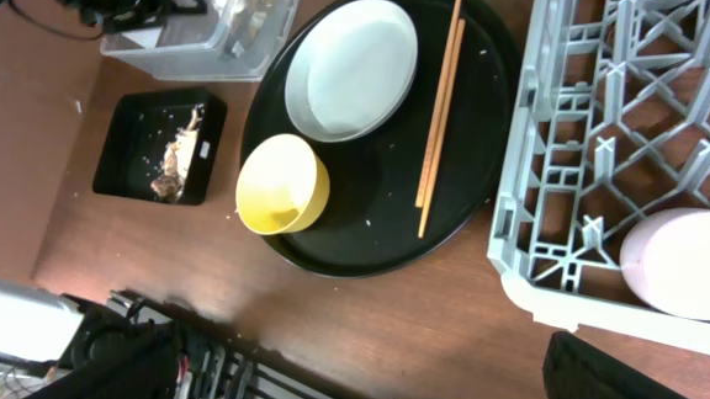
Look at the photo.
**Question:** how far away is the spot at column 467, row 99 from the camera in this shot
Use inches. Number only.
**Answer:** 16.3

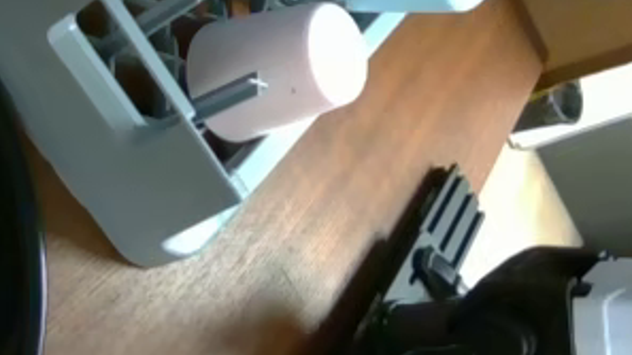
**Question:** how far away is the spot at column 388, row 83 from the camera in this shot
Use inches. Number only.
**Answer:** 23.9

